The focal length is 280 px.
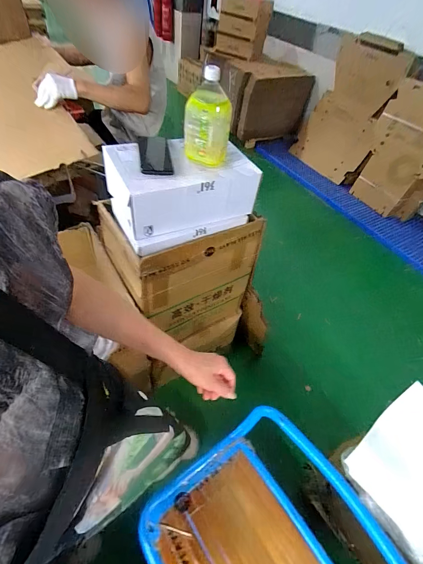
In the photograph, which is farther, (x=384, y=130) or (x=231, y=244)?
(x=384, y=130)

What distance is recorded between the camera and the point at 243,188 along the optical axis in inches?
28.25

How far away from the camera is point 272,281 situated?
89.26 inches

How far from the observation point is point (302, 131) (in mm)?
2490

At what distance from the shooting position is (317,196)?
2.298m

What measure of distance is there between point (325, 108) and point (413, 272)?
1455mm

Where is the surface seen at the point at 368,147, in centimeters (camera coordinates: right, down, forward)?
(117.2, -100.1, 212.5)

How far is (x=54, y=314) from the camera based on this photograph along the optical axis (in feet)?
0.733

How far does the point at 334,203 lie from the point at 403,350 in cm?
120.5

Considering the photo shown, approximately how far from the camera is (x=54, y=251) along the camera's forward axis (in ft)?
0.758

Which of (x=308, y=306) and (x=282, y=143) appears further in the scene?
(x=282, y=143)

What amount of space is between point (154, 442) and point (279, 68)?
2.479m

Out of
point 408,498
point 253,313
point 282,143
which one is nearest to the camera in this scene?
point 408,498

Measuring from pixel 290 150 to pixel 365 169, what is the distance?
66.7 centimetres

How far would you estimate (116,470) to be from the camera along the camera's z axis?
19.58 inches

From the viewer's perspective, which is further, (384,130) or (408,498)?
(384,130)

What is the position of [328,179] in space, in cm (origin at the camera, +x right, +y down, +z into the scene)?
(98.3, -86.1, 239.9)

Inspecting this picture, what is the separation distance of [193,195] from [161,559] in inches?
28.10

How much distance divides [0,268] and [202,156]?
0.604 meters

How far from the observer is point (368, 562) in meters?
0.783

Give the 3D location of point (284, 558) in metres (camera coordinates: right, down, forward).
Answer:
(0.130, 0.495, 0.510)

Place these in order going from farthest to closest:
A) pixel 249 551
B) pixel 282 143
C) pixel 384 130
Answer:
pixel 282 143
pixel 384 130
pixel 249 551

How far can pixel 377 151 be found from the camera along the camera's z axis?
6.851ft
